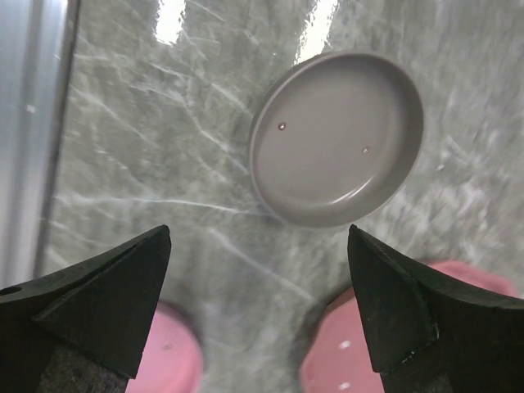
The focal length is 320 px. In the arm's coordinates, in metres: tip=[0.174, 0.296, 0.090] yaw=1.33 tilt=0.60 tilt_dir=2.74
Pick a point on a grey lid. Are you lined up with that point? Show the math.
Grey lid: pixel (337, 127)
Where the gripper would land if it went straight down: (249, 189)
Error right in the image ≈ 0.061 m
Error up in the image ≈ 0.042 m
Image right, in the arm's axes = (cos(yaw), sin(yaw)) = (cos(1.33), sin(1.33)) = (0.238, 0.971)
Image up, in the arm's axes = (-sin(yaw), cos(yaw)) = (-0.971, 0.238)
Move = error right × image right + error up × image up = 0.061 × (0.238, 0.971) + 0.042 × (-0.971, 0.238) = (-0.026, 0.069) m
New position = tip + move = (0.174, 0.296) + (-0.026, 0.069) = (0.148, 0.365) m
Distance to move = √((-0.026)² + 0.069²) = 0.074 m
Lined up (within 0.02 m)? 0.074 ≥ 0.02, so no
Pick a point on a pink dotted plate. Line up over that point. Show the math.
Pink dotted plate: pixel (337, 363)
Where the gripper would land if it went straight down: (249, 189)
Error right in the image ≈ 0.070 m
Error up in the image ≈ -0.152 m
Image right, in the arm's axes = (cos(yaw), sin(yaw)) = (cos(1.33), sin(1.33)) = (0.238, 0.971)
Image up, in the arm's axes = (-sin(yaw), cos(yaw)) = (-0.971, 0.238)
Move = error right × image right + error up × image up = 0.070 × (0.238, 0.971) + (-0.152) × (-0.971, 0.238) = (0.164, 0.032) m
New position = tip + move = (0.174, 0.296) + (0.164, 0.032) = (0.338, 0.328) m
Distance to move = √(0.164² + 0.032²) = 0.167 m
Lined up to begin with (within 0.02 m)? 0.167 ≥ 0.02, so no
